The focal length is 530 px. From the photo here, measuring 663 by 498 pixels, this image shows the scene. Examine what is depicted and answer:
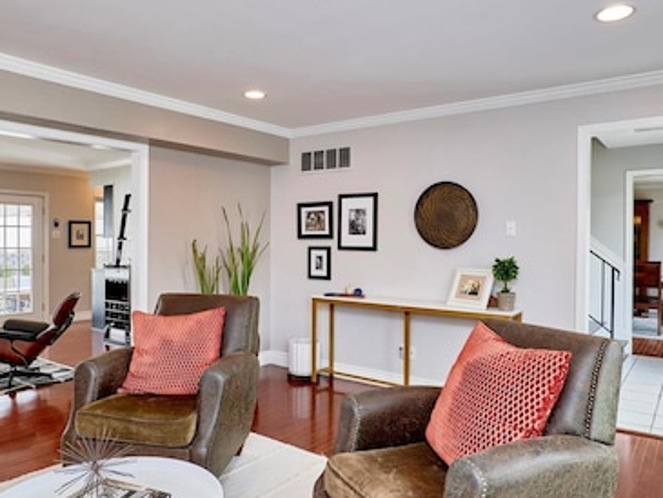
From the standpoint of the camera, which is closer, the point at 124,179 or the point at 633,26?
the point at 633,26

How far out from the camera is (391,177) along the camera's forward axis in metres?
4.65

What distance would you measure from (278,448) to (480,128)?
9.07 ft

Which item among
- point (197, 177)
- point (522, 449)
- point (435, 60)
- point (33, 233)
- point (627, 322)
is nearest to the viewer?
point (522, 449)

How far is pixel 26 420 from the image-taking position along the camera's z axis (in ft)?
12.3

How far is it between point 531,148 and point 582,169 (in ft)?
1.29

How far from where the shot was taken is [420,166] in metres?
4.48

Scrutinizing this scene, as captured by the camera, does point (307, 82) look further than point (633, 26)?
Yes

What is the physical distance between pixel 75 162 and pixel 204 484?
6.27 meters

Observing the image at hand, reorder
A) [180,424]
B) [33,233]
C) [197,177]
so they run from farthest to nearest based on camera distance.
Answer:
[33,233] → [197,177] → [180,424]

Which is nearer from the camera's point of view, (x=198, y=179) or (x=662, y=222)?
(x=198, y=179)

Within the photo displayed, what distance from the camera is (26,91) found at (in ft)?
10.7

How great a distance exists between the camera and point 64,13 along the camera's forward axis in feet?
8.26

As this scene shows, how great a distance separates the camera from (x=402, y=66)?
3.31 metres

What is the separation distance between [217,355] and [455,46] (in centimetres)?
218

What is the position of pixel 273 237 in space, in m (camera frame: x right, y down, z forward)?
(-0.60, -0.13, 5.44)

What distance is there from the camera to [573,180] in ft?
12.3

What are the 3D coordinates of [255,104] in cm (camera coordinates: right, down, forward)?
(-61, -116, 423)

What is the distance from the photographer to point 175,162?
4578 mm

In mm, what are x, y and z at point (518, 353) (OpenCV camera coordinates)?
(672, 373, 1931)

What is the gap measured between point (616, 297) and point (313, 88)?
14.5ft

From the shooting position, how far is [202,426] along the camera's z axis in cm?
252

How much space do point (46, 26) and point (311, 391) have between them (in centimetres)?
322
